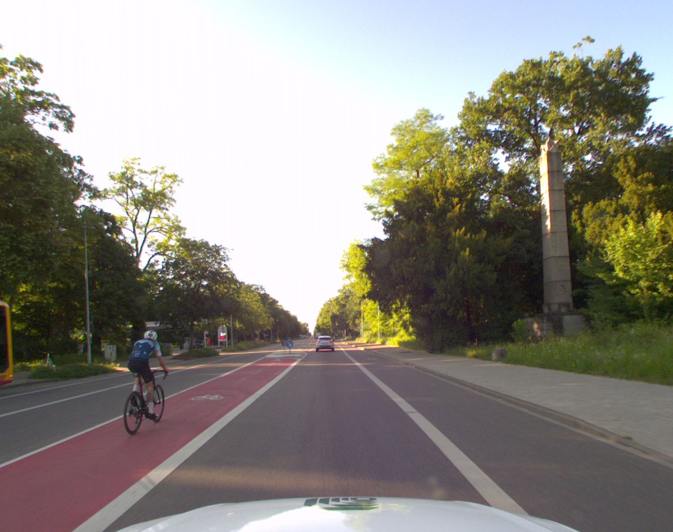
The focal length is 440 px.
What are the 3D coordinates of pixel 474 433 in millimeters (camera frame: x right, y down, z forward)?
(2058, 2468, 6322)

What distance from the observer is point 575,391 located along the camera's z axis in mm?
9508

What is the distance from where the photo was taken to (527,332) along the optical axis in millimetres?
21335

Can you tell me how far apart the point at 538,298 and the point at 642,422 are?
25.7 meters

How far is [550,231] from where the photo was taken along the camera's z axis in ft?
83.7

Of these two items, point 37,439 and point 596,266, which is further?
point 596,266

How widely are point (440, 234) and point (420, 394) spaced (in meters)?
17.4

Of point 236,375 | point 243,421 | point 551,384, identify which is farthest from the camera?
point 236,375

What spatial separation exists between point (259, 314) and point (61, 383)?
53.1 meters

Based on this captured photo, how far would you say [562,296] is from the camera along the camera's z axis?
24.7 metres

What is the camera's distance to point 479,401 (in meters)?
9.26

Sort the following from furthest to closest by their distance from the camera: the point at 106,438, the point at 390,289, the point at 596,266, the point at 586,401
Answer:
the point at 390,289, the point at 596,266, the point at 586,401, the point at 106,438

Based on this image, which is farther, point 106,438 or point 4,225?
point 4,225

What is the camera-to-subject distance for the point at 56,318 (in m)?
38.1

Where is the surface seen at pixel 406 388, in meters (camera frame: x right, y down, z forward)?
(1.95, 3.33, 11.87)

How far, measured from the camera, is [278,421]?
7419 mm

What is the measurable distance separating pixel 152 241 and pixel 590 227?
41804 millimetres

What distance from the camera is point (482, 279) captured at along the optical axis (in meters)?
24.7

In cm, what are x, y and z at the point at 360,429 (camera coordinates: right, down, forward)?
(39, 258, 680)

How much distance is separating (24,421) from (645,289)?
2458 cm

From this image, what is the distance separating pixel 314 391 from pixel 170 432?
17.0ft

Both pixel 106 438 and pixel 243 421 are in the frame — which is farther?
pixel 243 421

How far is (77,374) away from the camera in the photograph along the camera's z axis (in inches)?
919
